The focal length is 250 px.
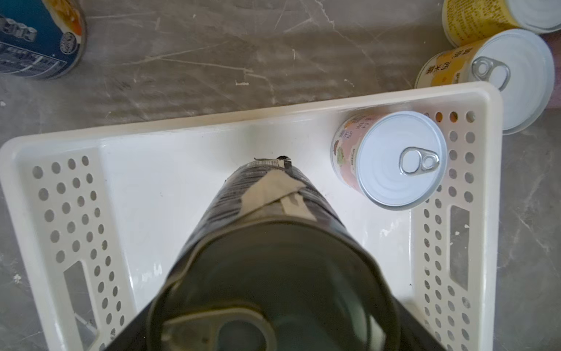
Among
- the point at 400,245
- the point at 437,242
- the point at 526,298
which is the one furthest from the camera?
the point at 526,298

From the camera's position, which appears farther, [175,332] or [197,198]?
[197,198]

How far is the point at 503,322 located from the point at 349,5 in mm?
395

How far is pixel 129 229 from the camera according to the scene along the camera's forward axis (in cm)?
24.5

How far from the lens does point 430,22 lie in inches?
9.56

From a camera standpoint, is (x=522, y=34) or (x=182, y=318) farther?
(x=522, y=34)

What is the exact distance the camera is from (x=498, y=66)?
19.6cm

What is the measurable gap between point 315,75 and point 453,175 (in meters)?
0.146

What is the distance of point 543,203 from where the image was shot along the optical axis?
299 mm

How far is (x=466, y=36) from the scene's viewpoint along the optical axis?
231 mm

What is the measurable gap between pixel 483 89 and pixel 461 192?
0.077 m

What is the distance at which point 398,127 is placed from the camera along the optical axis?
19.3cm

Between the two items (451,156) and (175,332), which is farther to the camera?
(451,156)

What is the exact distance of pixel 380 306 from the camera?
0.071 metres

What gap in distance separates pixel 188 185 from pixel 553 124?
39.8 centimetres

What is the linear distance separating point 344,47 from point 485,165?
5.87 inches

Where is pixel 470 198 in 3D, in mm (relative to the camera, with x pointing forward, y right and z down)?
(208, 153, 17)

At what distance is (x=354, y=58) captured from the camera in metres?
0.241

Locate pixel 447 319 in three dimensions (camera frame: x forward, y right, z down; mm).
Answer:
(254, 162, 131)

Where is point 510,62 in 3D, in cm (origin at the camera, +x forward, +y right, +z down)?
(19.7, 18.0, -8.3)

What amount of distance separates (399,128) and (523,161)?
20.0 centimetres

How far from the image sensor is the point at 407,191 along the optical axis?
0.672ft

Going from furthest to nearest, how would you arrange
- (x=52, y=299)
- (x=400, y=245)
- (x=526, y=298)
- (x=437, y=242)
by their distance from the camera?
(x=526, y=298) → (x=400, y=245) → (x=437, y=242) → (x=52, y=299)
